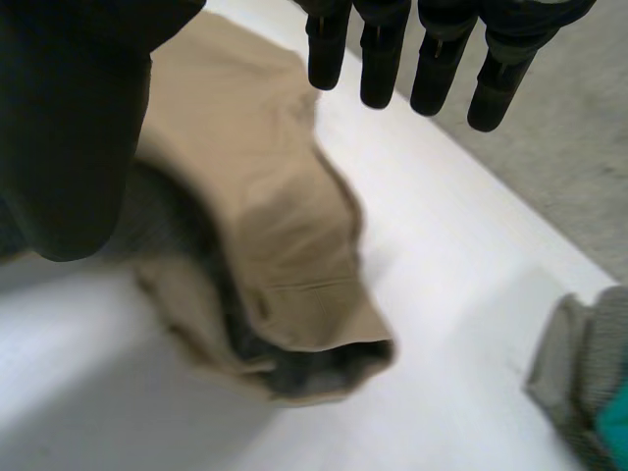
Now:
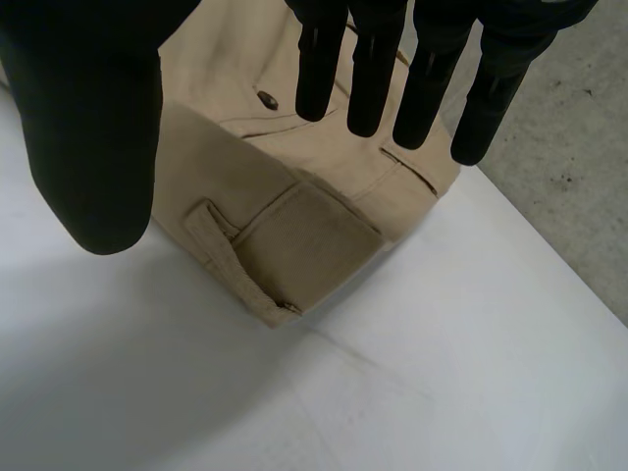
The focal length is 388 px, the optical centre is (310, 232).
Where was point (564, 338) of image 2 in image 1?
[470, 238]
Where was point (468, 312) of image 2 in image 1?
[378, 232]
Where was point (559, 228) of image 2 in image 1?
[475, 143]
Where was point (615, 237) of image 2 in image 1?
[520, 144]
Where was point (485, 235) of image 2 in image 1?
[400, 165]
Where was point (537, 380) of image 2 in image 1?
[438, 274]
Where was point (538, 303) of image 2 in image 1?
[448, 214]
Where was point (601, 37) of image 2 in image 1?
out of view
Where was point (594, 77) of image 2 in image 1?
out of view
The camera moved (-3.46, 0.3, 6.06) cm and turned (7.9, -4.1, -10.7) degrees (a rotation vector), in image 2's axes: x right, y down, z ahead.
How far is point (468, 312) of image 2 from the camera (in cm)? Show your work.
In image 1: (378, 232)
Lens distortion: small
Without the rotation = (378, 232) rotated by (-7.9, 4.1, 10.7) degrees = (402, 302)
Shift in x = 402 − 468 = -66 px
Pixels from centre = 402 − 310 = 92 px
Depth = (focal length × move right − pixels from centre × move ahead) ÷ shift = (388 × (-3.46) − 92 × 6.06) ÷ (-66) = (-1342.48 − 557.52) ÷ (-66) = -1900 ÷ (-66) = 28.8 cm
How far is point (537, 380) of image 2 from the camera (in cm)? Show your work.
In image 1: (438, 274)
Lens distortion: small
Without the rotation = (438, 274) rotated by (-7.9, 4.1, 10.7) degrees = (458, 358)
Shift in x = 458 − 537 = -79 px
Pixels from centre = 458 − 310 = 148 px
Depth = (focal length × move right − pixels from centre × move ahead) ÷ shift = (388 × (-3.46) − 148 × 6.06) ÷ (-79) = (-1342.48 − 896.88) ÷ (-79) = -2239.36 ÷ (-79) = 28.3 cm
